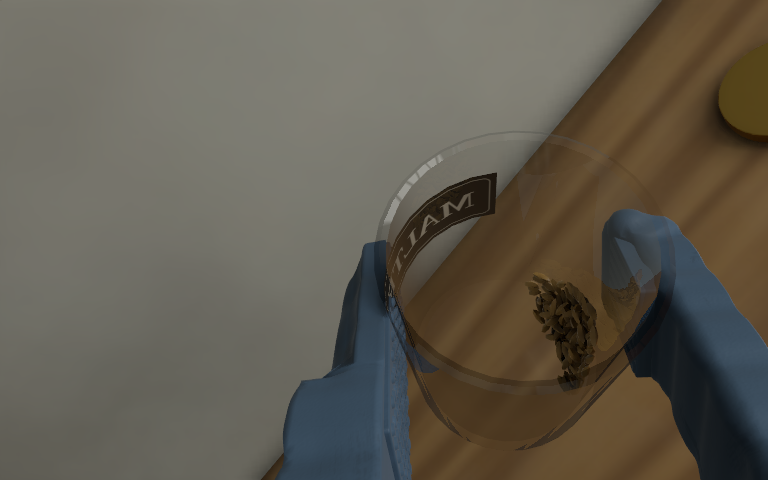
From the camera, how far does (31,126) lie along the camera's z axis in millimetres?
313

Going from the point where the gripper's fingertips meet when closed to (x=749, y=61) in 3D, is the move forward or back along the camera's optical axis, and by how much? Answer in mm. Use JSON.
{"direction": "forward", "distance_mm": 204}

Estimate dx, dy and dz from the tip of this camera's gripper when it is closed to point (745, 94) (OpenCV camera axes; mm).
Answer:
(260, -122, 199)

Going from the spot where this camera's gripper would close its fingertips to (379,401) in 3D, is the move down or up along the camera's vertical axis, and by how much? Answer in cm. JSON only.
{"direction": "down", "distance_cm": 2.0}

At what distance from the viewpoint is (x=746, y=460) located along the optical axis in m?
0.10

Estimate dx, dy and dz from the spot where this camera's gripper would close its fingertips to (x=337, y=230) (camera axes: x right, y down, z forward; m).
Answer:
(-0.046, -0.023, 0.267)

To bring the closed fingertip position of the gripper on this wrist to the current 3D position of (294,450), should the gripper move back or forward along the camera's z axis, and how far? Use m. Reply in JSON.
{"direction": "back", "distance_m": 0.090}

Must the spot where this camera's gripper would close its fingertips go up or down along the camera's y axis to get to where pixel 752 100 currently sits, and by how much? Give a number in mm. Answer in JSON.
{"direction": "up", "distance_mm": 117}

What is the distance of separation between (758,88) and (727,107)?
0.02m

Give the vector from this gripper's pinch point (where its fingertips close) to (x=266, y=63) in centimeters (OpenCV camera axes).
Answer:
(-8.2, -12.9, 15.1)

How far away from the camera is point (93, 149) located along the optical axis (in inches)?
13.24

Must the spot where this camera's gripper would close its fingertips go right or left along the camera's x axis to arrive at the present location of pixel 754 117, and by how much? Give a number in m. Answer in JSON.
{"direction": "right", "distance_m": 0.261}

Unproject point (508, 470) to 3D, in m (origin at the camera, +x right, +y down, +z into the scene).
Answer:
(0.103, 0.191, 0.452)

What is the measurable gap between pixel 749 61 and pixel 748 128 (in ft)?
0.18

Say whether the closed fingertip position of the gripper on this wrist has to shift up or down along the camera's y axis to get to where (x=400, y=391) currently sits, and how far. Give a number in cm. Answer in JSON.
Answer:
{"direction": "down", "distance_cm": 2.5}

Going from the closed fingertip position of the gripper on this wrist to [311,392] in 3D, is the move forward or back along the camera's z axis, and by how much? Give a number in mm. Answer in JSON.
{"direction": "back", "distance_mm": 76}

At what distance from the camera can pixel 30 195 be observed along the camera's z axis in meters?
0.34

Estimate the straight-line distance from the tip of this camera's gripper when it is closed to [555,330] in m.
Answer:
0.06

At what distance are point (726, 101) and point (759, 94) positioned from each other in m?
0.02

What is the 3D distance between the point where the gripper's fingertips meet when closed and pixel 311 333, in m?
0.35
